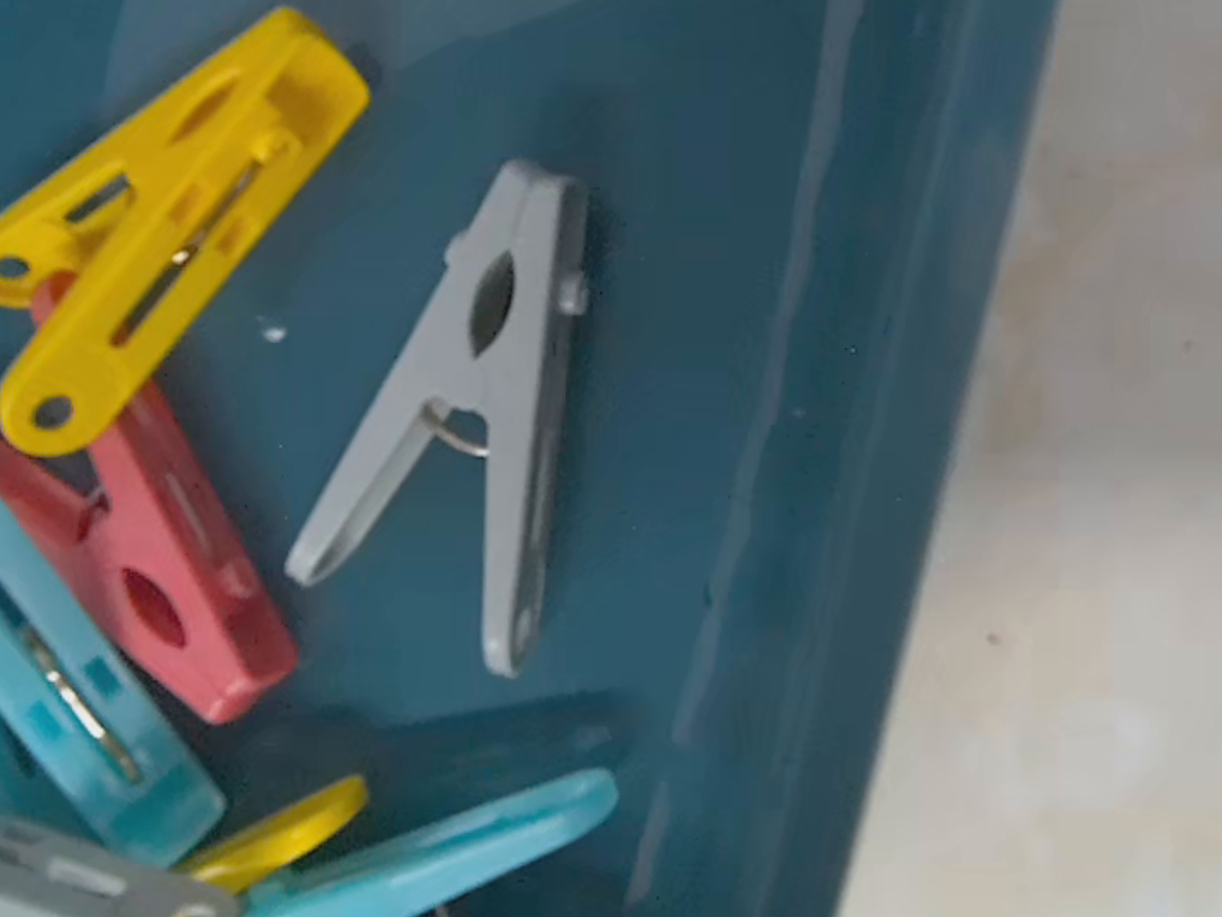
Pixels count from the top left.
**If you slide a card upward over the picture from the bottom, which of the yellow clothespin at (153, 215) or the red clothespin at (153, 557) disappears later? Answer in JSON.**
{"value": "the yellow clothespin"}

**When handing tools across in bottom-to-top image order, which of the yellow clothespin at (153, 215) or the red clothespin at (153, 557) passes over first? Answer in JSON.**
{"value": "the red clothespin"}

